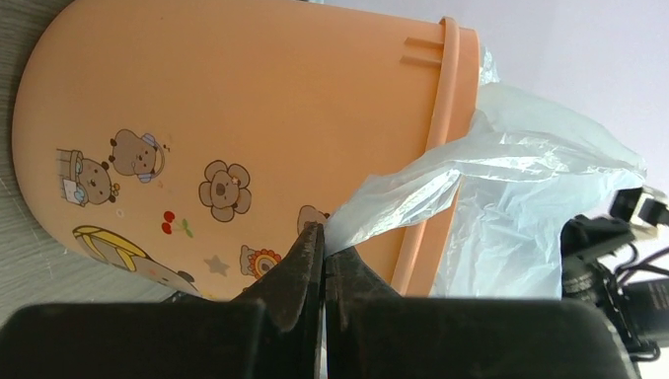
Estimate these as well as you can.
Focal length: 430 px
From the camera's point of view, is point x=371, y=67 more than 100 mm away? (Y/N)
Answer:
Y
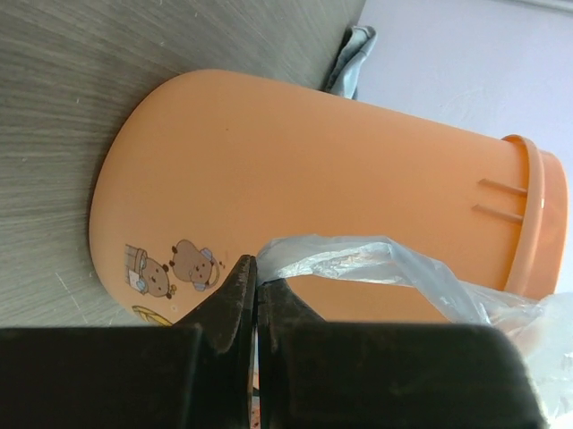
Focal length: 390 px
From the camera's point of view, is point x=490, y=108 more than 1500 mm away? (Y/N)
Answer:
N
